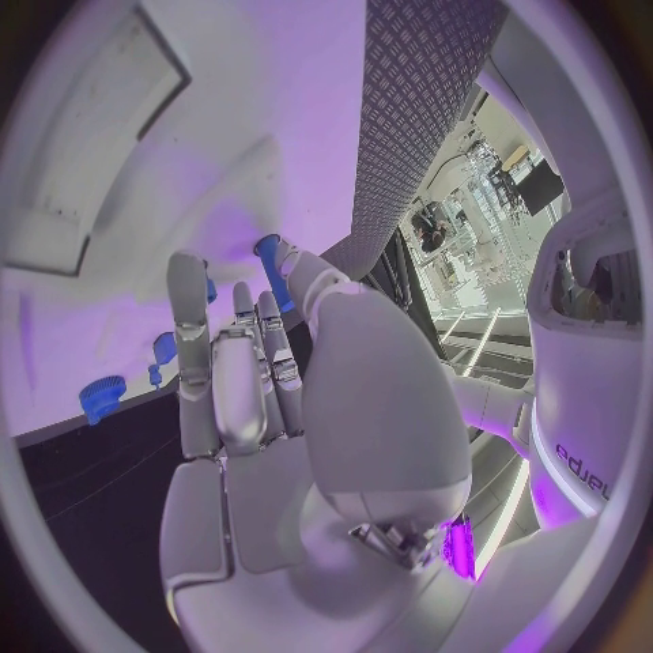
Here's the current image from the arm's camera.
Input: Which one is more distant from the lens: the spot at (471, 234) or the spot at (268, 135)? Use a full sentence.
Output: Between the spot at (471, 234) and the spot at (268, 135), the greater distance from the camera belongs to the spot at (471, 234).
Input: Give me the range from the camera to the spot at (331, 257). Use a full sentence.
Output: In this image, the depth of the spot at (331, 257) is roughly 26.8 cm.
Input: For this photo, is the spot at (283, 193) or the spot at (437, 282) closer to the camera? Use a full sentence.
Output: Of the spot at (283, 193) and the spot at (437, 282), nearest the camera position is the spot at (283, 193).
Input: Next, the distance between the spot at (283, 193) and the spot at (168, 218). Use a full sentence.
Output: From the spot at (283, 193) to the spot at (168, 218) it is 6.7 cm.
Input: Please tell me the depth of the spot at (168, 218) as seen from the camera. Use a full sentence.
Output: The camera is separated from the spot at (168, 218) by 6.0 cm.
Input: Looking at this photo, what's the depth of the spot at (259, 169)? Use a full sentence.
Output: The spot at (259, 169) sits 7.6 cm from the camera.
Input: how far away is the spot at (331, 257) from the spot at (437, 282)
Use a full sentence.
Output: Going straight from the spot at (437, 282) to the spot at (331, 257) covers 364.8 cm.
